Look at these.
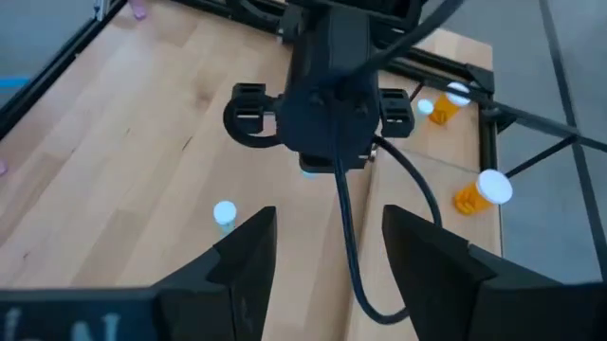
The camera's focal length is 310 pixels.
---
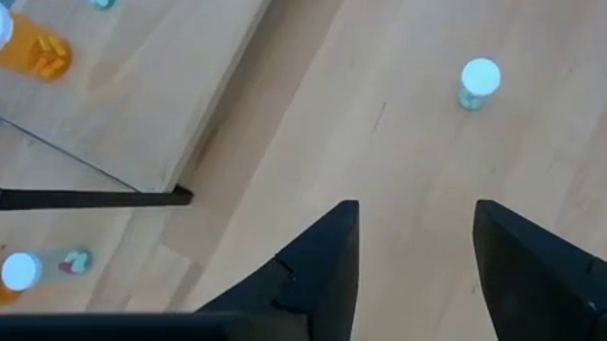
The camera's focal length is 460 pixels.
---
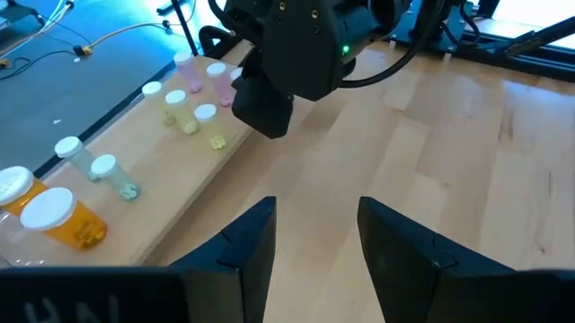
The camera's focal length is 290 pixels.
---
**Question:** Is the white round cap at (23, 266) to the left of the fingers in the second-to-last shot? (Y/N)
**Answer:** Y

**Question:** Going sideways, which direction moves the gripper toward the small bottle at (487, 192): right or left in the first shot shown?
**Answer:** right

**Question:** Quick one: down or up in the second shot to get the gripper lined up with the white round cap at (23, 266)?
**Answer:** down

